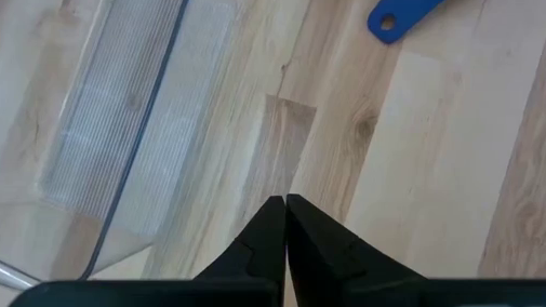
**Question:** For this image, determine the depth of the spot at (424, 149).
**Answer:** Approximately 9.7 inches.

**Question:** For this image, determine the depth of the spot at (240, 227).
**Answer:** Approximately 10.3 inches.

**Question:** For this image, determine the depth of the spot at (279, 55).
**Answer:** Approximately 10.8 inches.

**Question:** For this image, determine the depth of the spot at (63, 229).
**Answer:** Approximately 11.2 inches.

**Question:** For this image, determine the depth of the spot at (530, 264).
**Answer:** Approximately 9.0 inches.

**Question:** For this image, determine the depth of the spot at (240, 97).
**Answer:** Approximately 10.8 inches.

